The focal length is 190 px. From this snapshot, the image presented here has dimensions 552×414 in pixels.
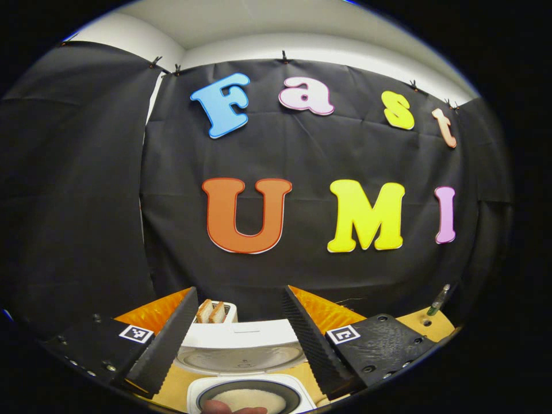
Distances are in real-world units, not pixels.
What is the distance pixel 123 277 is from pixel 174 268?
21.2 centimetres

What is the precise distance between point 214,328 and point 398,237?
72.7cm

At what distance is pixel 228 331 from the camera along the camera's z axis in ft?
0.468

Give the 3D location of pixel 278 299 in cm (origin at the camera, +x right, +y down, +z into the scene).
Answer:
(2.2, 38.4, 59.3)

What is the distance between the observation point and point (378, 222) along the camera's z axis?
612 mm

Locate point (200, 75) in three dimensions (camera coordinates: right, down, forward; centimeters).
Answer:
(-30.3, -67.4, 56.3)

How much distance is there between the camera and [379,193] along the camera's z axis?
61.5 cm

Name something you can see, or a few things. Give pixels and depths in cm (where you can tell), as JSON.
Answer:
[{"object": "toaster", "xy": [231, 314], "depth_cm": 40.1}, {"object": "rice cooker", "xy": [248, 368]}]

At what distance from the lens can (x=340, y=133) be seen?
0.608m

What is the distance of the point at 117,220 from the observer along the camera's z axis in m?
0.434

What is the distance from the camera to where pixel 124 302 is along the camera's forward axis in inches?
15.72

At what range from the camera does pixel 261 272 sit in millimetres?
598

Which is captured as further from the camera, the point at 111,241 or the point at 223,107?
the point at 223,107

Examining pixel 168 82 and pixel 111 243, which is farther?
pixel 168 82

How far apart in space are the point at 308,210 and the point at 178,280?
22.98 inches

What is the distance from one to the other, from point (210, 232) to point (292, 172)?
36.9cm

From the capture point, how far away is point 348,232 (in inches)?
24.09
